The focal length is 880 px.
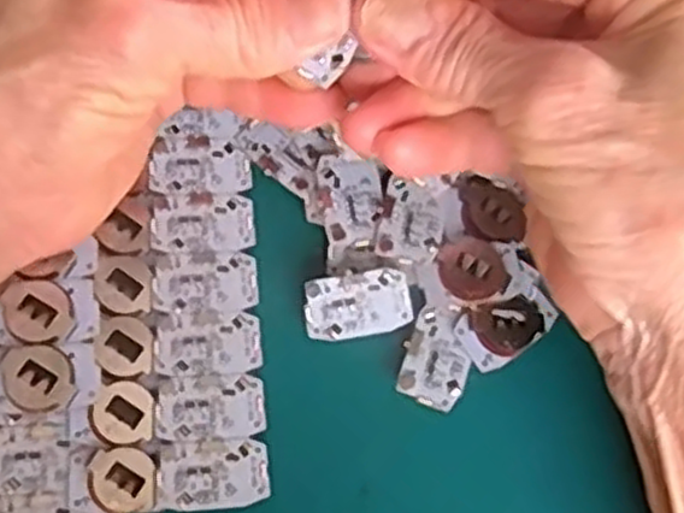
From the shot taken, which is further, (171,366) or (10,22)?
(171,366)

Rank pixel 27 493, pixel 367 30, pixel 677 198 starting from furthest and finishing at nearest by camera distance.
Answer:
pixel 27 493
pixel 367 30
pixel 677 198

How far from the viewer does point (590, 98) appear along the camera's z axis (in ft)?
0.613

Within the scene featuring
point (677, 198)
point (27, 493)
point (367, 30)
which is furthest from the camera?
point (27, 493)

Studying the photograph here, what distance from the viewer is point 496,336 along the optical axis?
252 millimetres

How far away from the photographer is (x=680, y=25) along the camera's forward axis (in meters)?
0.191

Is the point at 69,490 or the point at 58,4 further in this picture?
the point at 69,490

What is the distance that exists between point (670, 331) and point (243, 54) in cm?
11.6

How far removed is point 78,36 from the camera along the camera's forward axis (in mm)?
190

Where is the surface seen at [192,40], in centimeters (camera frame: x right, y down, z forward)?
(-3.4, -4.9, 20.0)

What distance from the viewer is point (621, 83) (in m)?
0.190

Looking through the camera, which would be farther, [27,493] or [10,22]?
[27,493]

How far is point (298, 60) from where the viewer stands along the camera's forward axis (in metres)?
0.219

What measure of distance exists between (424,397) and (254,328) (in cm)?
5.3

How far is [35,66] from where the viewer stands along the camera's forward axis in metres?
0.189

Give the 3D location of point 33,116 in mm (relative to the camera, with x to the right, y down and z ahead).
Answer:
(-67, -30, 192)

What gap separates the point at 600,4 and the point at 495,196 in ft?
0.233

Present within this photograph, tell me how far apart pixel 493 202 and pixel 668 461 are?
9.2cm

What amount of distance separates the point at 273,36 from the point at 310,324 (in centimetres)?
8.5

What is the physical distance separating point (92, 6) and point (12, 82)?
2.4cm

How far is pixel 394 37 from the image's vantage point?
0.213 metres

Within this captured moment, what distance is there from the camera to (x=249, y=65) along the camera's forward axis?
0.215 metres

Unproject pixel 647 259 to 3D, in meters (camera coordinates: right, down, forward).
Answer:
(0.064, 0.001, 0.185)
